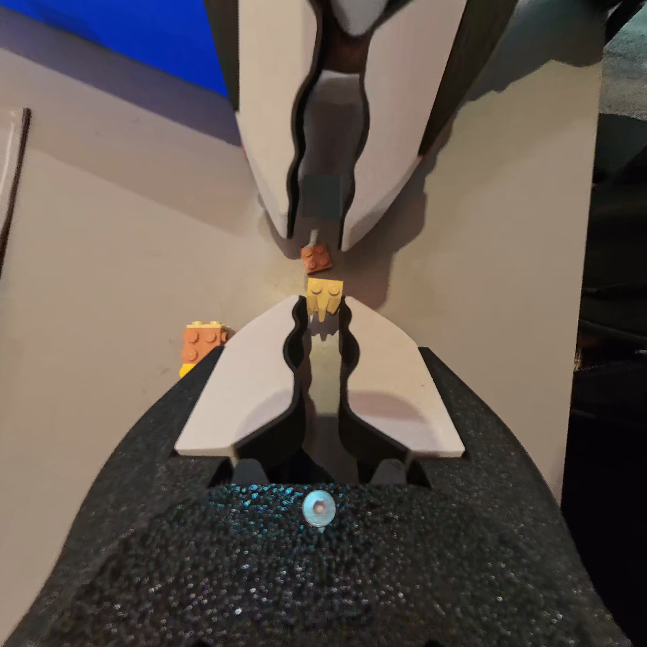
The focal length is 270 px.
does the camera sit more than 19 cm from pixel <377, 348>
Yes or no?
no
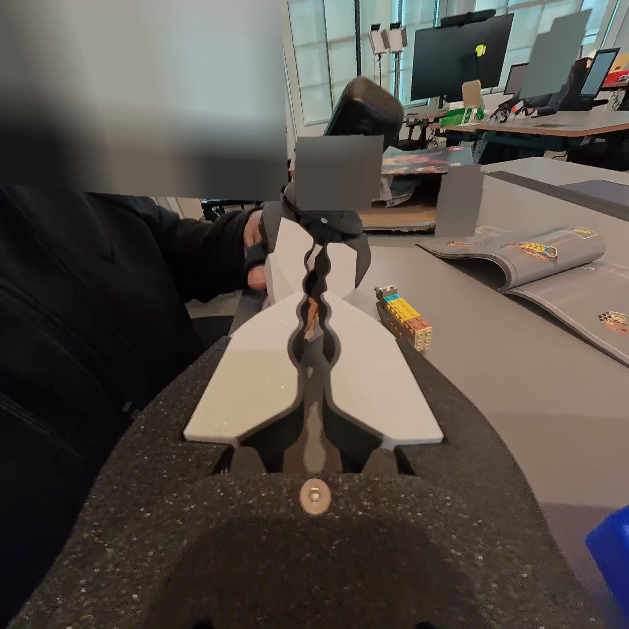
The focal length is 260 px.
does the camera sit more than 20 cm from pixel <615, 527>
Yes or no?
no
